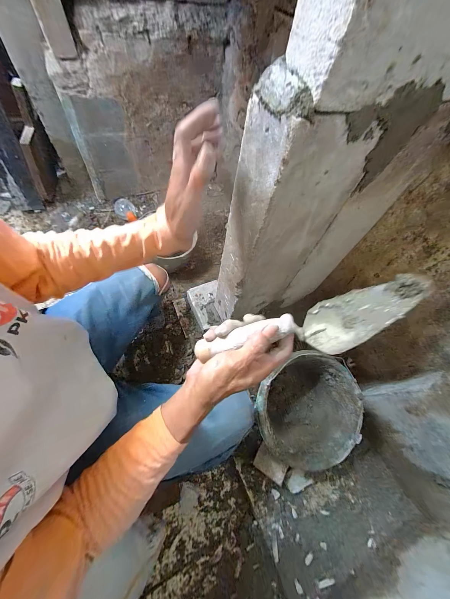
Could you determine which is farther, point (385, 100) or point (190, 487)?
point (190, 487)

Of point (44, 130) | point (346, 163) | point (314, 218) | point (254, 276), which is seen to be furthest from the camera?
point (44, 130)

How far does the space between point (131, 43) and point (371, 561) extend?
165.7 centimetres

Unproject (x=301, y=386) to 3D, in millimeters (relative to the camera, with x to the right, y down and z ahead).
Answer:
(240, 272, 676)

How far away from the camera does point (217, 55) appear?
2.719 ft

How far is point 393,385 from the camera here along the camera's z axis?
0.59 meters

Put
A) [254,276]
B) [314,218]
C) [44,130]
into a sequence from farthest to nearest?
[44,130], [254,276], [314,218]

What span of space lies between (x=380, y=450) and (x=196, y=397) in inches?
27.41

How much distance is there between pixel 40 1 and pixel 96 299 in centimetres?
88.5

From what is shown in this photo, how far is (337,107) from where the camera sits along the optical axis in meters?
0.23

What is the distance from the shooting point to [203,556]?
1.816 ft

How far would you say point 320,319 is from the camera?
319mm

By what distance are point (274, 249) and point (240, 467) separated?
2.018ft

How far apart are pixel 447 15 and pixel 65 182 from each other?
155.3cm

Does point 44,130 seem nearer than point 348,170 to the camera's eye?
No

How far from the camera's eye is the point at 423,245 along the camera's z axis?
49.8cm

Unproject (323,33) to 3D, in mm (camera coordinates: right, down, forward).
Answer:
(87, -237, 193)

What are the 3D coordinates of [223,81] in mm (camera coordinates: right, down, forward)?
(-6, -902, 898)

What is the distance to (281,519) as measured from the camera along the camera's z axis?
1.921ft

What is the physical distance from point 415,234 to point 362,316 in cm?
39.0

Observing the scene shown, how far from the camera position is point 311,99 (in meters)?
0.22

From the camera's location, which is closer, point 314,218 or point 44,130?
point 314,218

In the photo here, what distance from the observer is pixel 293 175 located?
0.28 m
